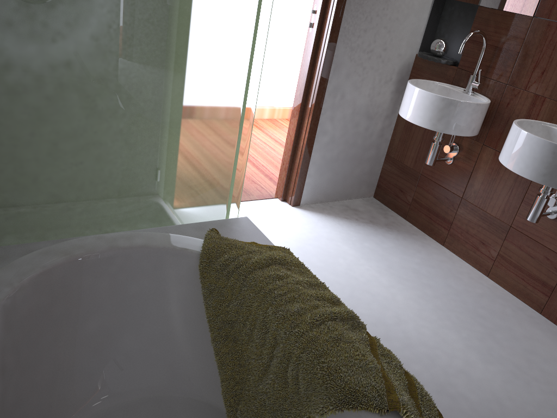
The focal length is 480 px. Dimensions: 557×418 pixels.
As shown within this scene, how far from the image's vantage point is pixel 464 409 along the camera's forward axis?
1.73 metres

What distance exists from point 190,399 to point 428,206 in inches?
76.0

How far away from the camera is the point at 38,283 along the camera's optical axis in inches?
48.2

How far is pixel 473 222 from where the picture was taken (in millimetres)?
2628

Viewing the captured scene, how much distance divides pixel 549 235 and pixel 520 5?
1.10m

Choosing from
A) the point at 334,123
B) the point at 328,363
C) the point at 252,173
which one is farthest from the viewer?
the point at 252,173

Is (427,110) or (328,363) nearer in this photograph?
(328,363)

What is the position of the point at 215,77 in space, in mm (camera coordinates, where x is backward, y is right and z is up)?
(-1443, -190, 393)

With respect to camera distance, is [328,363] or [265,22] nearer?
[328,363]

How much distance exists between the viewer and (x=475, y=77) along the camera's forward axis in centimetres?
247

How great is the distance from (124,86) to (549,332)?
83.4 inches

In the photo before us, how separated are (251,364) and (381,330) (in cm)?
88

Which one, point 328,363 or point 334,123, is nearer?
point 328,363

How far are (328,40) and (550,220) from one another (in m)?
1.40

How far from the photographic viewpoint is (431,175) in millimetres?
2837

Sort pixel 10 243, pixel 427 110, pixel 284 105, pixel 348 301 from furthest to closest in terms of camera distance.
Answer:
pixel 284 105 > pixel 427 110 > pixel 348 301 > pixel 10 243

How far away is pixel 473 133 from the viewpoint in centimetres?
237

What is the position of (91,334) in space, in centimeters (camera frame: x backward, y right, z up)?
(-138, -54, -36)

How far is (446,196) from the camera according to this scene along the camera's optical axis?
109 inches

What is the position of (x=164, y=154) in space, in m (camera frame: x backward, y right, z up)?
(-1.48, -0.35, 0.17)

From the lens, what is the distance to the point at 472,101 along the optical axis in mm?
2470

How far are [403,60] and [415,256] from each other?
1.14 metres

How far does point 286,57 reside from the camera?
425cm
